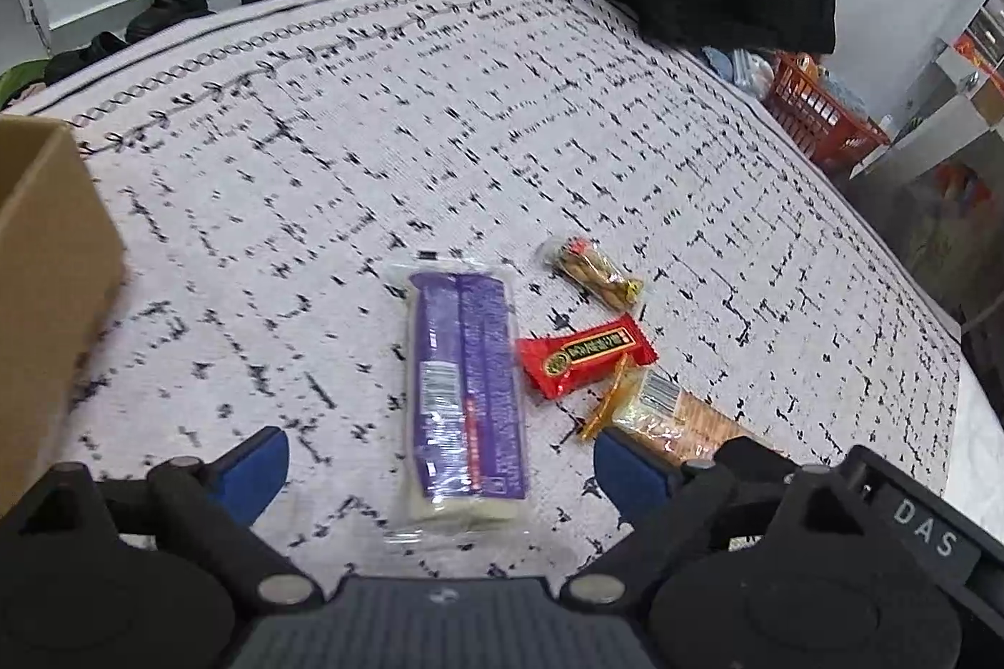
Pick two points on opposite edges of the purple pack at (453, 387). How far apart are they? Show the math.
Actual span ≈ 4.6 cm
Edge pixels: (406, 391), (520, 382)
Apparent span = √((520 − 406)² + (391 − 382)²) = 114 px
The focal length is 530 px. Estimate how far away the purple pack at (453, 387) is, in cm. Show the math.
Depth = focal length × actual span / apparent span = 530 × 4.6 / 114 = 21.4 cm
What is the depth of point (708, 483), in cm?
8.5
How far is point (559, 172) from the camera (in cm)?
32.3
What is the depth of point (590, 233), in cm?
30.0
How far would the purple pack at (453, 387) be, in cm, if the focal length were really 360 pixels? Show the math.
Depth = focal length × actual span / apparent span = 360 × 4.6 / 114 = 14.5 cm
